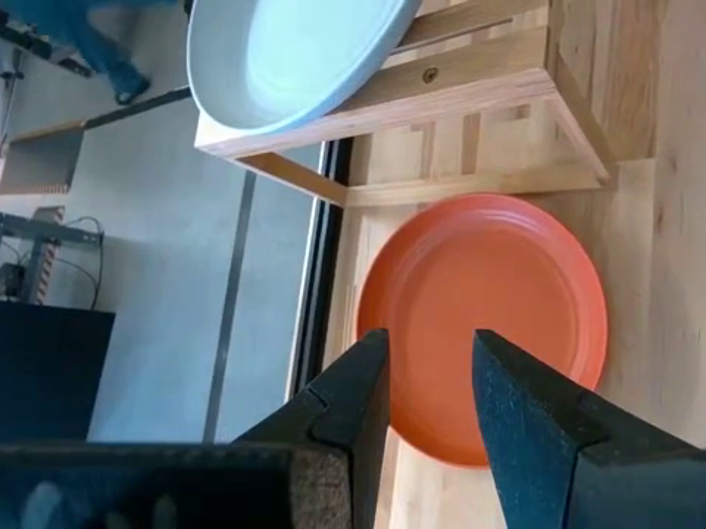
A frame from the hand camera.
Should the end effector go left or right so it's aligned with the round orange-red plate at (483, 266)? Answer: Right
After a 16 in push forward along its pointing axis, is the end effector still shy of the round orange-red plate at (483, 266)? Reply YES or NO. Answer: NO
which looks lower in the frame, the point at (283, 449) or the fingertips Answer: The point at (283, 449)
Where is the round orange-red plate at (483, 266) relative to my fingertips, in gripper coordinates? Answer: Right: 2.3 in, down: 2.8 in and forward: 10.0 in
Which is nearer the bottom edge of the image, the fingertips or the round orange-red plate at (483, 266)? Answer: The fingertips
